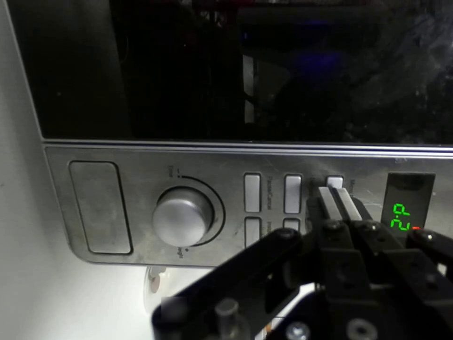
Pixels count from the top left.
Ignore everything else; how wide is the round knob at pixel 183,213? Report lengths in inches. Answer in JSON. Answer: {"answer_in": 1.2}
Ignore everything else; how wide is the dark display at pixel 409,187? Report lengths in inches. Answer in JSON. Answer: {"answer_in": 1.0}
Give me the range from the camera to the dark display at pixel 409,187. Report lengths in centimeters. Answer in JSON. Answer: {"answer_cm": 18.5}
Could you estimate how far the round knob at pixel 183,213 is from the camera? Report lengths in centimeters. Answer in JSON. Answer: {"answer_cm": 18.5}
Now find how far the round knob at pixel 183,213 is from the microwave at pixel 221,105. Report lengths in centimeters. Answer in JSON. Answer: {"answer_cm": 6.1}
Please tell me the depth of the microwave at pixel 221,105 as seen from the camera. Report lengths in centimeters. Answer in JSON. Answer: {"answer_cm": 17.4}
